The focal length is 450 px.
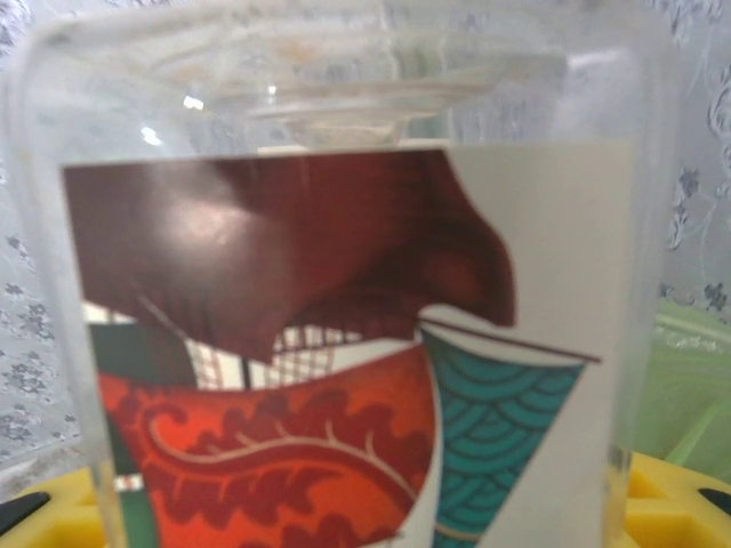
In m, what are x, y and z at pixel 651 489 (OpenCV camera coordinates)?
(0.045, 0.034, 0.070)

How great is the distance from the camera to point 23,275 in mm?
425

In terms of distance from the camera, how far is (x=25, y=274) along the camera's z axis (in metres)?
0.42

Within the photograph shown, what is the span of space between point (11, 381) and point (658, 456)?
60.4 cm

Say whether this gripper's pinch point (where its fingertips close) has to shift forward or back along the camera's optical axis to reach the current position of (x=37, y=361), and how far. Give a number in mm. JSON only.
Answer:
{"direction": "forward", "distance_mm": 391}

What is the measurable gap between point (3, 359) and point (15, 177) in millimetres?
217

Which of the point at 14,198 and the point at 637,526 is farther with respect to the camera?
the point at 14,198

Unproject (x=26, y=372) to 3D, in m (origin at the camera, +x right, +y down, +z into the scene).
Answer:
(-0.377, 0.109, 0.489)

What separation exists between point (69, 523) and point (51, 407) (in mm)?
586

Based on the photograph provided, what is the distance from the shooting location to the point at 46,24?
12.71 inches

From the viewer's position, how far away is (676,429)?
0.21 m

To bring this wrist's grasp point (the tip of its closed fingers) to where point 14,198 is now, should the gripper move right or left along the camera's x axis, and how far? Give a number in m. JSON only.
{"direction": "left", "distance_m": 0.307}

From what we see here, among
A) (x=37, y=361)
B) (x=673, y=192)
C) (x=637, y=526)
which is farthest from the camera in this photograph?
(x=37, y=361)

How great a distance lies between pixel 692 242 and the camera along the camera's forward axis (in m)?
0.21

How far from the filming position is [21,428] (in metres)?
0.53

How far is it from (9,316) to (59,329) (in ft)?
0.15

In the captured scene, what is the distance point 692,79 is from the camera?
184 millimetres

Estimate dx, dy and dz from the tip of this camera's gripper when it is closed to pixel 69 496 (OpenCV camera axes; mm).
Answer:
(-47, -1, -25)

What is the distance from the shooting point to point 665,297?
0.24 m

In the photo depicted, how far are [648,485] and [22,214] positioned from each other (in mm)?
483

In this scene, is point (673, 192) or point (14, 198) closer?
point (673, 192)

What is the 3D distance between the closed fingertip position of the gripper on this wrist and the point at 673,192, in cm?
19.9

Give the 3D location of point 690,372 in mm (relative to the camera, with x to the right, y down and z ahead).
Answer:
(138, 42, 188)

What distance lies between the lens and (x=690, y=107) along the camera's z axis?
0.619 ft

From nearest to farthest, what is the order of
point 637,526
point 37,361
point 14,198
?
point 637,526 < point 14,198 < point 37,361

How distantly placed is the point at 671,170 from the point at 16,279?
1.740 feet
